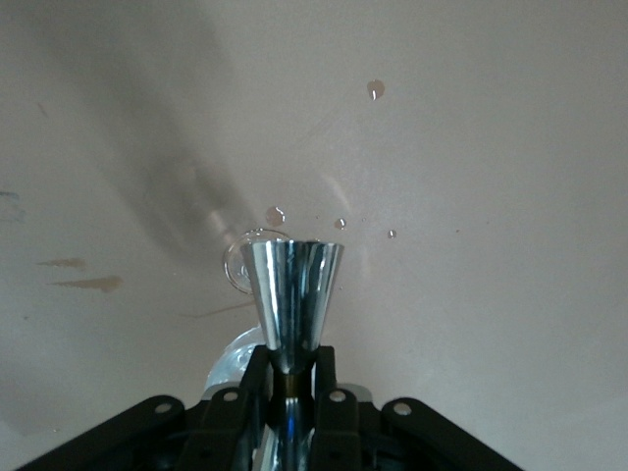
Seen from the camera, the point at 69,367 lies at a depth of 37.1 centimetres.
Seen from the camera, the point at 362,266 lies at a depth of 36.0 centimetres.
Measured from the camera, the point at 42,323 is 33.9 centimetres away.
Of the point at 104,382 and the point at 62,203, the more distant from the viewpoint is the point at 104,382.
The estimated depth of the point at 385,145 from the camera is 30.0 centimetres.
